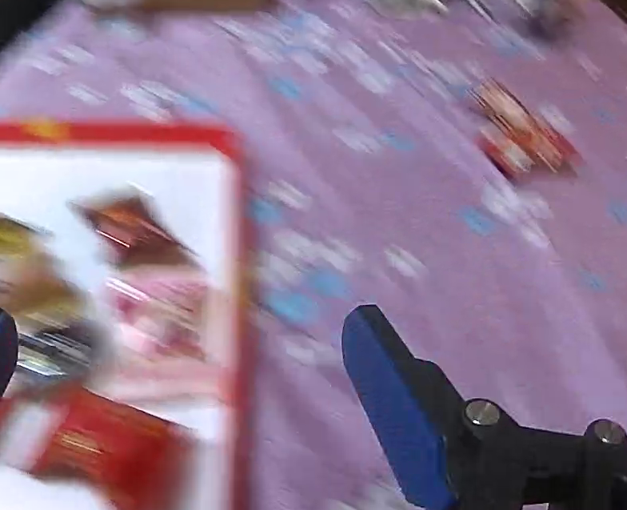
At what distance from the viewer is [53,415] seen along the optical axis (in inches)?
6.96

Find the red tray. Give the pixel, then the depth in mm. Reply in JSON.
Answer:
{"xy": [240, 295], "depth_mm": 252}

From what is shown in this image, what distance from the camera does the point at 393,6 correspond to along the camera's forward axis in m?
0.561

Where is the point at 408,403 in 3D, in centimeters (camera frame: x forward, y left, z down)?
(8.8, -1.9, 2.7)

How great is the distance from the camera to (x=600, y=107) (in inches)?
17.70

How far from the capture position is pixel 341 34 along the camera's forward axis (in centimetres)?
48.6

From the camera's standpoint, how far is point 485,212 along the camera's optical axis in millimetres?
327

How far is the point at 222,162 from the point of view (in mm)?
326

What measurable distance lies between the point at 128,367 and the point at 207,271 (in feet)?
0.258

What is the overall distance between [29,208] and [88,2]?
11.29 inches

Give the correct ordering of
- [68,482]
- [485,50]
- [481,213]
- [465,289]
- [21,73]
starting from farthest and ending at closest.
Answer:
[485,50], [21,73], [481,213], [465,289], [68,482]

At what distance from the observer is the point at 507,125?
1.249 ft

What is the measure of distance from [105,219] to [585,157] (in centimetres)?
39.0

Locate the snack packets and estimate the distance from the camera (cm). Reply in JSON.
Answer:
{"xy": [12, 286], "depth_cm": 18.1}

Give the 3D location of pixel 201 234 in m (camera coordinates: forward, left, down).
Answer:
(0.280, 0.064, -0.011)

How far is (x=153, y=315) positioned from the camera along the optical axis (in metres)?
0.212

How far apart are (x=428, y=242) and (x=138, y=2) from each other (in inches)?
16.80

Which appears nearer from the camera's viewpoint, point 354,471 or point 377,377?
point 377,377

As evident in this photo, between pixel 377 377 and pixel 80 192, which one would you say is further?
pixel 80 192
